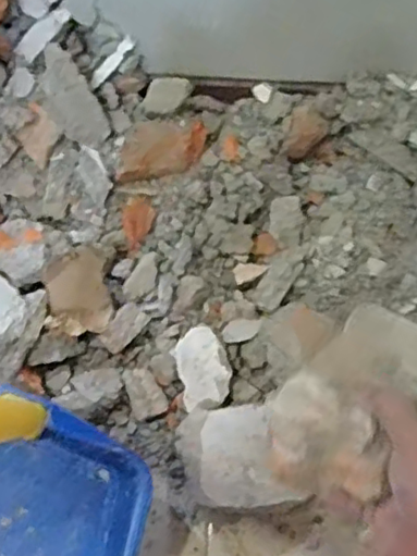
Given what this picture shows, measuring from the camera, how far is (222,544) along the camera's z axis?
0.595 metres

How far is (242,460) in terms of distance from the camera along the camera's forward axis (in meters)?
0.570

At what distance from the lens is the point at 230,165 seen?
0.667 m

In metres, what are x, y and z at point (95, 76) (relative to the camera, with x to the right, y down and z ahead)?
(-0.099, -0.170, 0.610)

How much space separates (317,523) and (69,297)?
30.6 cm

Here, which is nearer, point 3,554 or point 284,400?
point 284,400

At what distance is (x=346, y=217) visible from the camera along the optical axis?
67.7 centimetres

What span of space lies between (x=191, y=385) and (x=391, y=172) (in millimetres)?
274

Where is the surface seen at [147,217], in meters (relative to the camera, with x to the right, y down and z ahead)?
(-0.057, -0.053, 0.628)

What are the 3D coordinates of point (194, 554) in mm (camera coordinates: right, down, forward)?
(-12, 251, 591)

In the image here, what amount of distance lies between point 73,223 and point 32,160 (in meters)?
0.070

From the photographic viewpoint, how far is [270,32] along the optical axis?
2.061 feet

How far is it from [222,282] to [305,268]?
0.263 ft

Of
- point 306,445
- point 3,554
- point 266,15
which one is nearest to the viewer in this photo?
point 306,445

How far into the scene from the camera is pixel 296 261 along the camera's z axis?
2.213 feet

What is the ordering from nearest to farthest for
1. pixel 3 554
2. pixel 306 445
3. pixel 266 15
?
pixel 306 445 < pixel 3 554 < pixel 266 15

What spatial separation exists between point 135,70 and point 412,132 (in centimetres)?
24.8

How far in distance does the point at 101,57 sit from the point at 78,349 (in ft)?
0.835

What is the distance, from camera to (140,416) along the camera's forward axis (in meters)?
0.600

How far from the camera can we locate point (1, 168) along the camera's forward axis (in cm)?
62.2

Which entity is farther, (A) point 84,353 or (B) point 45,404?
(A) point 84,353

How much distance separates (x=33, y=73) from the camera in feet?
2.012

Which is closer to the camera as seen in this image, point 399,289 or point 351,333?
point 351,333
